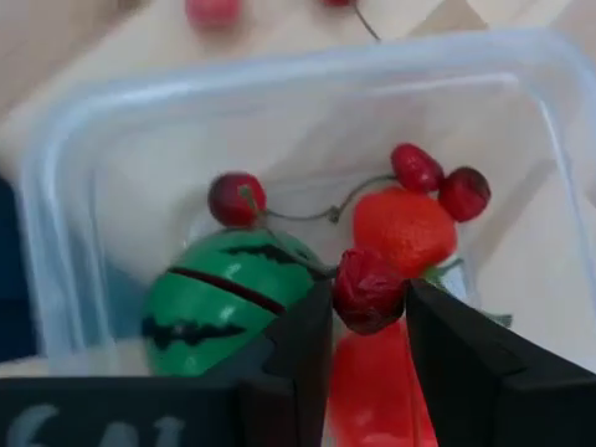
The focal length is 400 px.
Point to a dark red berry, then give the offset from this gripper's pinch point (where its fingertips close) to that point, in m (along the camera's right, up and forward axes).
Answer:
(368, 291), offset (-0.001, 0.003, -0.005)

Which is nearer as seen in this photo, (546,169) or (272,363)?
(272,363)

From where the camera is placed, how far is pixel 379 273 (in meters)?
0.10

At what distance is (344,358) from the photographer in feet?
0.44

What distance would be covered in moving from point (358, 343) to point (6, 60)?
0.18 metres

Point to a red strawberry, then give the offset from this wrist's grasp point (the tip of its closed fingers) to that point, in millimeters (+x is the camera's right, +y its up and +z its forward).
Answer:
(401, 230), offset (19, 18, 36)

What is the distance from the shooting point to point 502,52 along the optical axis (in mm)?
191

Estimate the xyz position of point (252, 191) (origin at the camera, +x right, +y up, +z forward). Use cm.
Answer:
(-1.7, 1.2, 15.7)

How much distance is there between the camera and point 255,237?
133 mm

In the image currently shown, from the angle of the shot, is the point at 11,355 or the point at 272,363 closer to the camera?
the point at 272,363

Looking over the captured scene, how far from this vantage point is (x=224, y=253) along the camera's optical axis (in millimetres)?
126

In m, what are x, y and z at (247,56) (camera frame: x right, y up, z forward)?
(-0.022, 0.074, 0.181)

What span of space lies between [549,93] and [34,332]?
24.9 centimetres

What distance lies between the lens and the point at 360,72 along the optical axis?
18.4 cm

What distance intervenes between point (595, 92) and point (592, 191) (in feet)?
0.17

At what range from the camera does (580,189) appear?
0.19 m

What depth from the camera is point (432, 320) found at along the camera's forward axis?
3.22 inches

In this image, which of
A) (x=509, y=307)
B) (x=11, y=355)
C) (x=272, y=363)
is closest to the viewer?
(x=272, y=363)

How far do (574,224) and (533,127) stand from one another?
5.2cm
